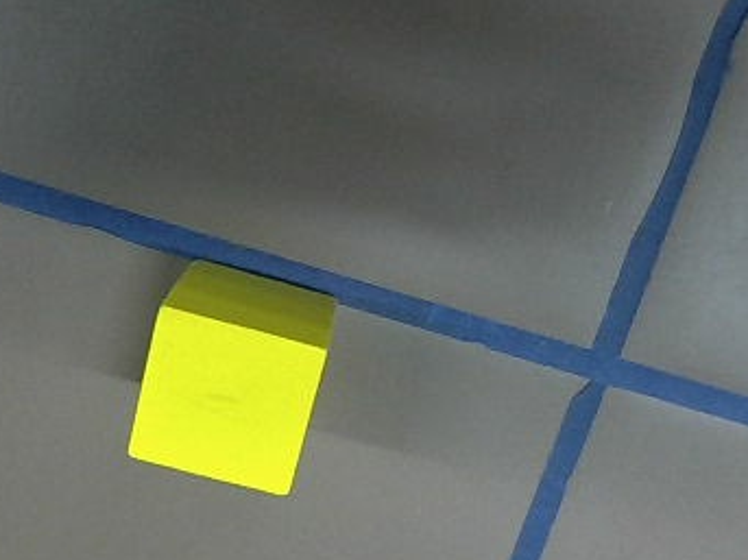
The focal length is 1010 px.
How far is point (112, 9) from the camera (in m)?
0.303
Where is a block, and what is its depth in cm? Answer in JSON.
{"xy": [236, 354], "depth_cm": 27.3}
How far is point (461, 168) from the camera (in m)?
0.311
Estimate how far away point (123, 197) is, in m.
0.317
